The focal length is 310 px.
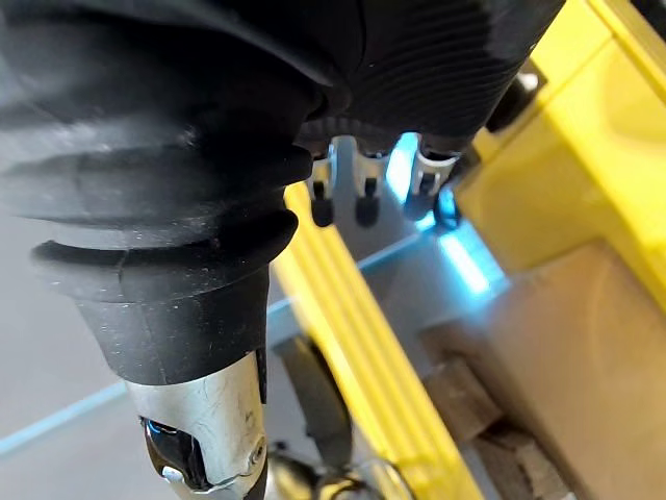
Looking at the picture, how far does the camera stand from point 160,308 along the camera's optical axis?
0.068 metres

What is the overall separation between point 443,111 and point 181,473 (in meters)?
0.133

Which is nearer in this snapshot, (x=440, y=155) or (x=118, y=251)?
(x=118, y=251)

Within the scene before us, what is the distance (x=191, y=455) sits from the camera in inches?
3.65

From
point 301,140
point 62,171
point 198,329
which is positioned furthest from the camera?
point 301,140

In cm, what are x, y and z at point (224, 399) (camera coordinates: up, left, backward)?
(-3.8, 2.8, -8.8)

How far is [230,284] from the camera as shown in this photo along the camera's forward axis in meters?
0.072

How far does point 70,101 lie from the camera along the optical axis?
0.145 feet

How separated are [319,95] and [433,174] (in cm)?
9.8

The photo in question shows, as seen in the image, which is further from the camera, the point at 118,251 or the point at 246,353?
the point at 246,353

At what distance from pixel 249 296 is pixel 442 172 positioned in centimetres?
11.5

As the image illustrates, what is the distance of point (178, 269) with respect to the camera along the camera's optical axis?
6.2cm

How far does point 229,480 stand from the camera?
0.101 meters

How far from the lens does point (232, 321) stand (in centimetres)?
7.9

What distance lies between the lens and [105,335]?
74 mm

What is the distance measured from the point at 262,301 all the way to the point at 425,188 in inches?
4.40

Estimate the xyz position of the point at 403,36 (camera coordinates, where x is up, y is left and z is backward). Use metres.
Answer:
(0.047, -0.016, -0.066)

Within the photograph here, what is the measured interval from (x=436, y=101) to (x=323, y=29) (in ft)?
0.158

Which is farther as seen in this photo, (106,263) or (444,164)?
(444,164)

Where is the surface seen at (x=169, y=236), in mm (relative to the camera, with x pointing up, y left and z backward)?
(5, 30, -61)

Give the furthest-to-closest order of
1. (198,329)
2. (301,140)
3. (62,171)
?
(301,140) → (198,329) → (62,171)

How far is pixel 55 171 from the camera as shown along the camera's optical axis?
5.0 cm
